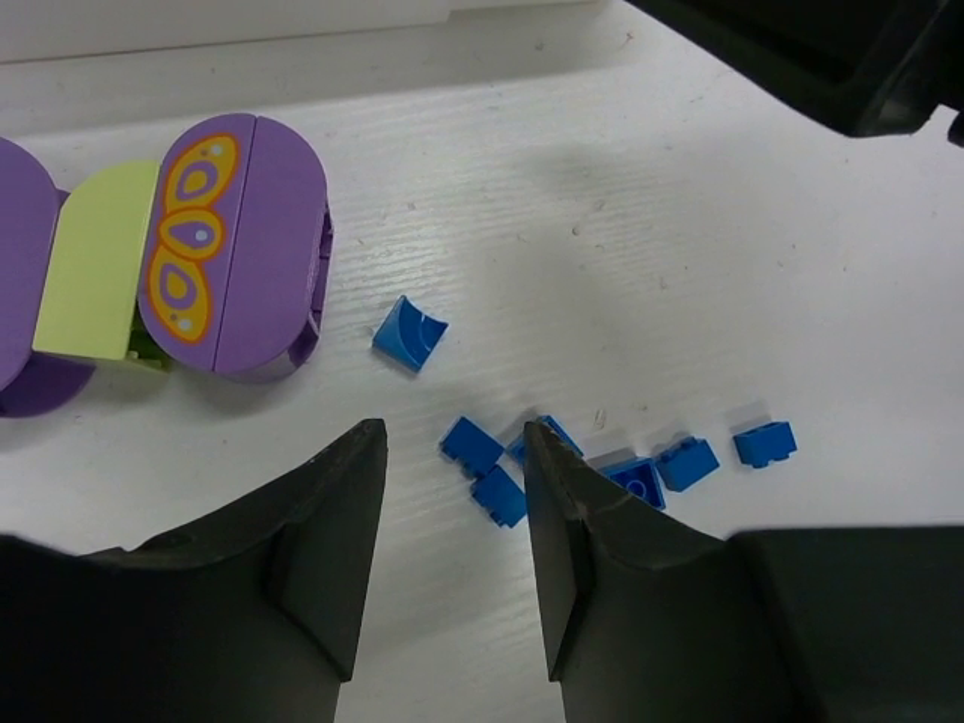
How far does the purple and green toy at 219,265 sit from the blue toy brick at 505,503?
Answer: Close to 9.6 cm.
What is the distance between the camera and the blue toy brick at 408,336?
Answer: Roughly 16.7 cm from the viewpoint.
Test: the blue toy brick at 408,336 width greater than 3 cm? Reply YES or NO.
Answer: NO.
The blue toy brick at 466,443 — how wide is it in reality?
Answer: I'd estimate 1.1 cm.
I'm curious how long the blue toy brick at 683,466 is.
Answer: I'd guess 1.7 cm.
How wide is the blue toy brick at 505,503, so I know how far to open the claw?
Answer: About 1.1 cm.
